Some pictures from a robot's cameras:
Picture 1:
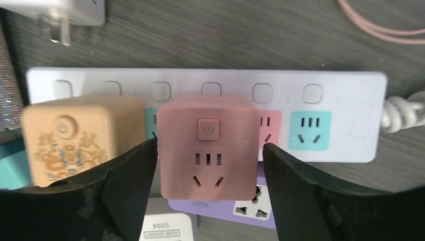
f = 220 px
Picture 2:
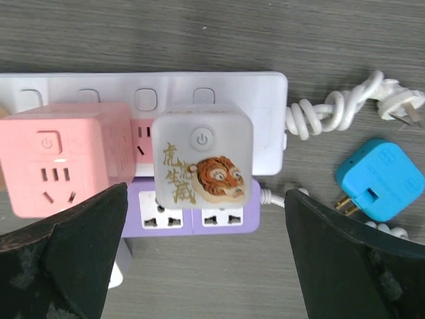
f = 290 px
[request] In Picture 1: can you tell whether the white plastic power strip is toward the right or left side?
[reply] right
